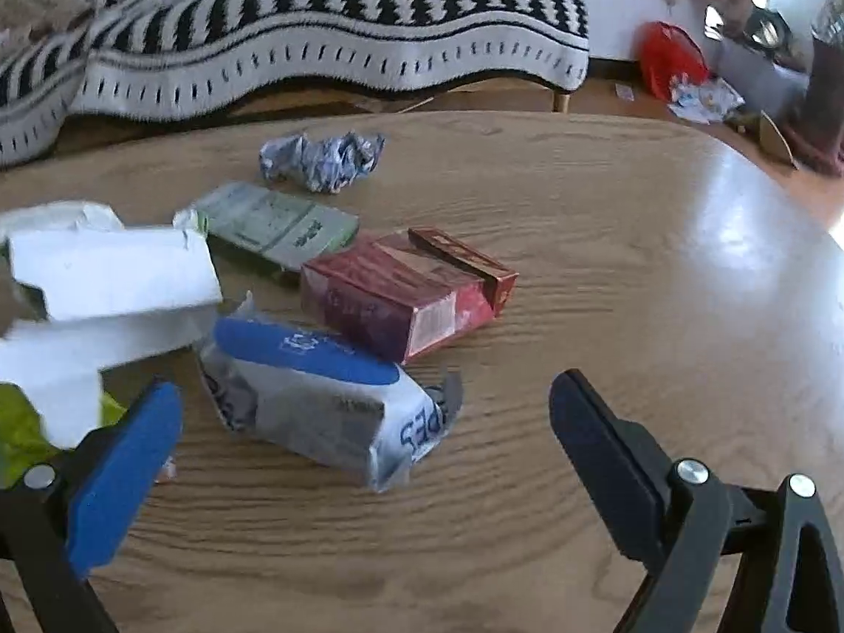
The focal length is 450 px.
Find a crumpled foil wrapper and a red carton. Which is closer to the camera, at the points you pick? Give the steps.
Crumpled foil wrapper: pixel (321, 159), depth ≈ 28.6 cm
Red carton: pixel (401, 295), depth ≈ 17.0 cm
Compare the depths: 17.0 < 28.6
Answer: red carton
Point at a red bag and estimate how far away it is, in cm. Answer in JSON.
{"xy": [670, 55], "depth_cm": 156.1}
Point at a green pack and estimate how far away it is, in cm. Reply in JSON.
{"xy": [277, 225], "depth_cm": 26.0}
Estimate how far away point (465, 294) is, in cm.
18.7
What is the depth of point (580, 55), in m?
0.87
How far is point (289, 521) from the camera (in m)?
0.15
